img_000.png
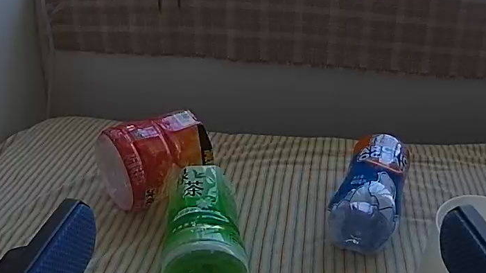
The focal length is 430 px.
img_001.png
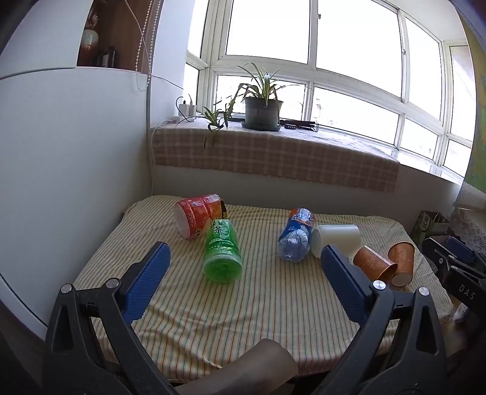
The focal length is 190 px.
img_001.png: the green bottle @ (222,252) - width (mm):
56
